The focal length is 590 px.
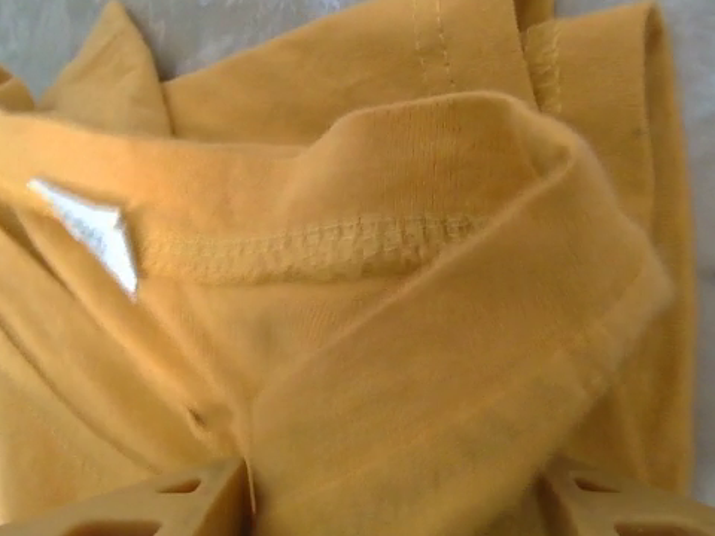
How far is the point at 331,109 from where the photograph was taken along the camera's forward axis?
12.8cm

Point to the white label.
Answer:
[91,231]

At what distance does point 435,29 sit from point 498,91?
19mm

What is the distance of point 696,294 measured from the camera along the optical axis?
0.095 metres

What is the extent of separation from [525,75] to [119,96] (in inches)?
4.60

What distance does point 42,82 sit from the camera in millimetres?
235

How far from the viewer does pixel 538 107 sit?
0.334ft

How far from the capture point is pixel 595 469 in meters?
0.081

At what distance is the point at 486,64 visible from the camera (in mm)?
106

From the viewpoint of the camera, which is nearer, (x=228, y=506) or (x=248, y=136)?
(x=228, y=506)

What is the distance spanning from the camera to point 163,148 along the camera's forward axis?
0.122 meters

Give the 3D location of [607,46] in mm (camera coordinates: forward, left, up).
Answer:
(97, -42, 37)

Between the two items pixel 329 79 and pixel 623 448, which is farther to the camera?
pixel 329 79

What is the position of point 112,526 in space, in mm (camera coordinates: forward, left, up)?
(71, 29, -31)

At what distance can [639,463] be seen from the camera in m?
0.094

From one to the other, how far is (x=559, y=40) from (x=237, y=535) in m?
0.095

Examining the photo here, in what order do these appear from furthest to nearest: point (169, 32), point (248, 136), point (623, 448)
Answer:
point (169, 32) > point (248, 136) > point (623, 448)

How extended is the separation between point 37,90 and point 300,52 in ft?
0.513
